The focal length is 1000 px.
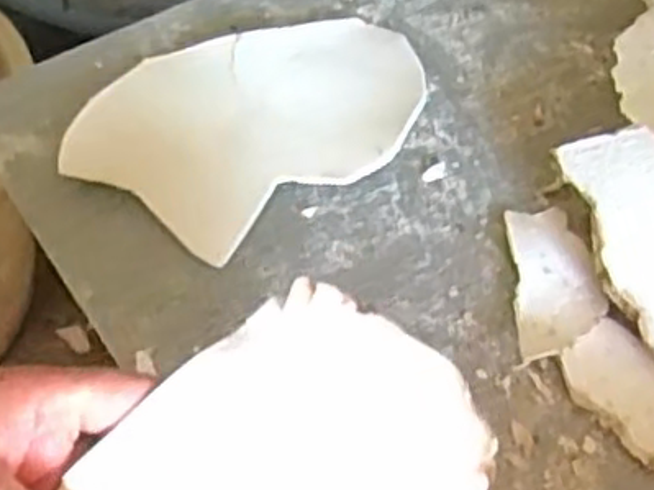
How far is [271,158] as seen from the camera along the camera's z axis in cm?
47.9

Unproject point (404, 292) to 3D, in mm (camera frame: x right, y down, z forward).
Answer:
(34, 21, 446)

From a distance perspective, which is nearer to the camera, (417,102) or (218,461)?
(218,461)

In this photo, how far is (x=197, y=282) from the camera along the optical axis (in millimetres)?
452

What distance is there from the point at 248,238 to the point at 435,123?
115mm

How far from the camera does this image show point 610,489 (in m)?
0.39

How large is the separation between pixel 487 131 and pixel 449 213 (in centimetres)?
5.8

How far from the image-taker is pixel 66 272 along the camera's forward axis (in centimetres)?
46.2

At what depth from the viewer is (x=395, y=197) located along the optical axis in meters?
0.48

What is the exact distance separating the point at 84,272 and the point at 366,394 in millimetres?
182

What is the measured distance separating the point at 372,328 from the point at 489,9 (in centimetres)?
28.2

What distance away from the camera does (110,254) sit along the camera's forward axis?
0.46 metres

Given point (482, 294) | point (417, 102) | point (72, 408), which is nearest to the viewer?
point (72, 408)

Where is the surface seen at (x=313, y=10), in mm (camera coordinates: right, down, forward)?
(-7, -132, 557)

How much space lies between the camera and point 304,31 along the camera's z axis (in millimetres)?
535

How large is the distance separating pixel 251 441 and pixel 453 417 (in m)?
0.07

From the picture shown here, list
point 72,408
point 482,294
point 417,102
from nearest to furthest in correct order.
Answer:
point 72,408, point 482,294, point 417,102

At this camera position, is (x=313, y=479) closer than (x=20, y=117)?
Yes

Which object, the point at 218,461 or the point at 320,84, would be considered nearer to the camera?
the point at 218,461

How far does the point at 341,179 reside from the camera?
0.48m

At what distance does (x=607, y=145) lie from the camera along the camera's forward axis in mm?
452

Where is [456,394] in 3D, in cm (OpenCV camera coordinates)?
(4.3, 4.9, 33.0)

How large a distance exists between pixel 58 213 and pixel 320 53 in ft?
0.52
